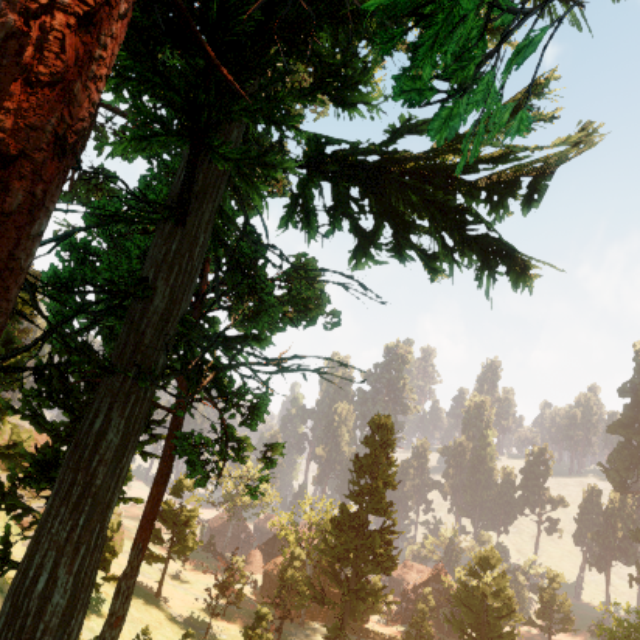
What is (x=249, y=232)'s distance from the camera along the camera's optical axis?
1427 cm

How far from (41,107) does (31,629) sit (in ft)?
36.0

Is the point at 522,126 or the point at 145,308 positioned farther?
the point at 145,308

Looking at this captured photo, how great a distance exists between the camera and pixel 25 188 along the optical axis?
73.8 inches

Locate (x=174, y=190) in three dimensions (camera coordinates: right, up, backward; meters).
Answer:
(-3.89, 3.39, -13.24)

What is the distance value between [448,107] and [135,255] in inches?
594

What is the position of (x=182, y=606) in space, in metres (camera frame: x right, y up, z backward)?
(-14.30, -29.76, -48.73)

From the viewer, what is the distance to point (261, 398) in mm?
17204

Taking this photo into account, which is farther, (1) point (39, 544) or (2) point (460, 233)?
(2) point (460, 233)

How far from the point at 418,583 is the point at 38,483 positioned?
64527mm

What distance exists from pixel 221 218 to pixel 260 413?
7.51m

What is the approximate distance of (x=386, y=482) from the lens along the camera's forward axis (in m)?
46.1

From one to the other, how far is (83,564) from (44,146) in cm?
1061

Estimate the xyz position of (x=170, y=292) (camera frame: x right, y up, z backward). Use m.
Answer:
(-3.72, 0.63, -12.11)

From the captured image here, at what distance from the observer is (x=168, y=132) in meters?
11.2

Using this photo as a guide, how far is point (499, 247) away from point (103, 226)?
474 inches

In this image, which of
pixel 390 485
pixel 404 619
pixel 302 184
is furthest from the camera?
pixel 404 619

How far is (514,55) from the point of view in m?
1.89

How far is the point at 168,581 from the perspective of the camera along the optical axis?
54965 mm

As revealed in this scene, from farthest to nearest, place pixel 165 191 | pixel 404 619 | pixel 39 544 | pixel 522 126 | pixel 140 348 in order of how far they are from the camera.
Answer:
pixel 404 619 > pixel 165 191 > pixel 140 348 > pixel 39 544 > pixel 522 126

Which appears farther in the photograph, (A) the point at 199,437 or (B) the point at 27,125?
(A) the point at 199,437

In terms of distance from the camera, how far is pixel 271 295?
691 inches

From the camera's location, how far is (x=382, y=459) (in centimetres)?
4594
